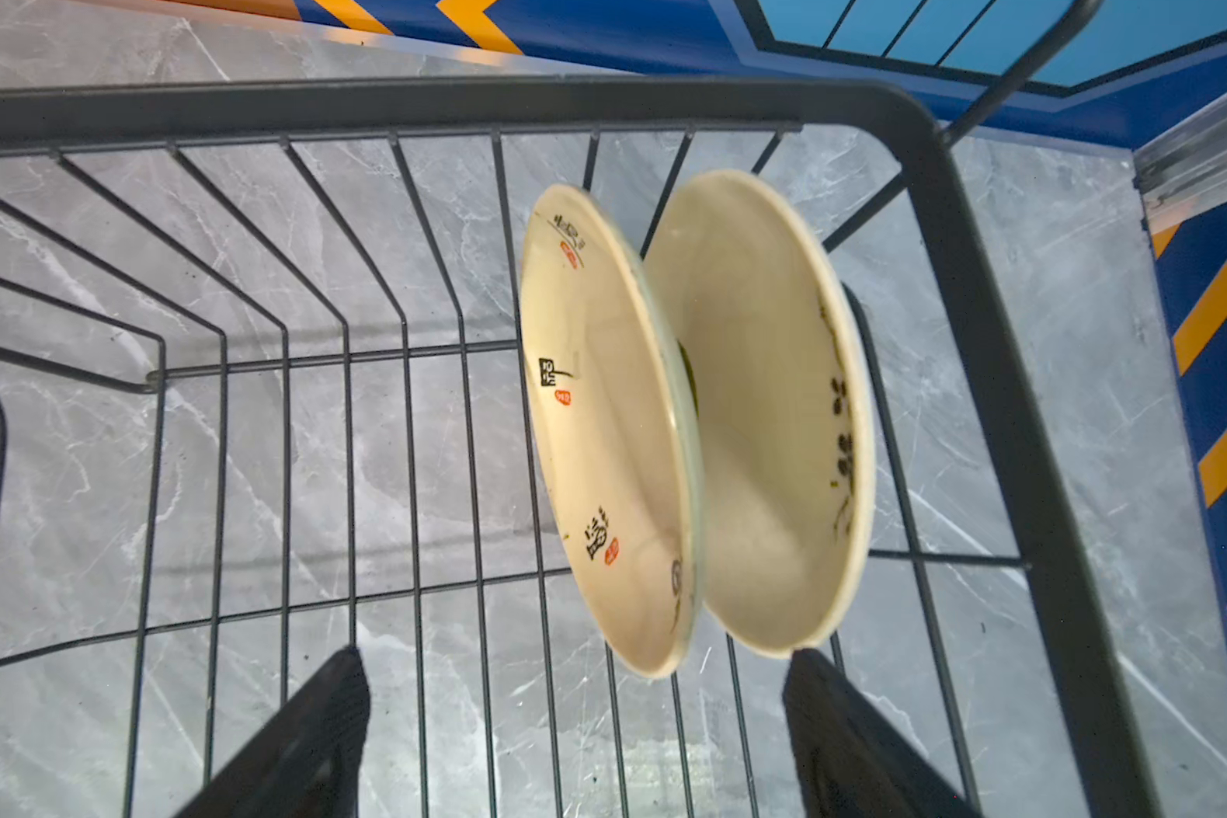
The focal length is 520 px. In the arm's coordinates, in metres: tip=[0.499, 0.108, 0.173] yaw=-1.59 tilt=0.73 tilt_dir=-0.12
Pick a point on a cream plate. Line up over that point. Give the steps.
Cream plate: at (605, 370)
Spot straight below the gripper: (551, 585)
Error right in the picture: about 0.018 m
Error up in the picture: about 0.080 m
Picture right, in the arm's axes = (cos(yaw), sin(yaw)) = (cos(-1.59), sin(-1.59)) = (-0.019, -1.000)
Picture up, in the arm's axes = (-sin(yaw), cos(yaw)) = (1.000, -0.019)
Move = error right * picture right + error up * picture up = 0.018 * (-0.019, -1.000) + 0.080 * (1.000, -0.019) = (0.080, -0.020) m
New position = tip + move = (0.499, 0.108) + (0.080, -0.020) = (0.579, 0.088) m
Distance to move = sqrt(0.080^2 + (-0.020)^2) = 0.082 m
Lined up already (within 0.02 m)? 0.082 >= 0.02, so no
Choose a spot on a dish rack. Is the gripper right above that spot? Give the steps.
Dish rack: at (253, 109)
Spot straight below the gripper: (551, 585)
Error right in the picture: about -0.074 m
Error up in the picture: about 0.112 m
Picture right, in the arm's axes = (cos(yaw), sin(yaw)) = (cos(-1.59), sin(-1.59)) = (-0.019, -1.000)
Picture up, in the arm's axes = (-sin(yaw), cos(yaw)) = (1.000, -0.019)
Move = error right * picture right + error up * picture up = -0.074 * (-0.019, -1.000) + 0.112 * (1.000, -0.019) = (0.113, 0.072) m
New position = tip + move = (0.499, 0.108) + (0.113, 0.072) = (0.612, 0.180) m
Distance to move = sqrt(0.113^2 + 0.072^2) = 0.134 m
Lined up (within 0.02 m)? 0.134 >= 0.02, so no
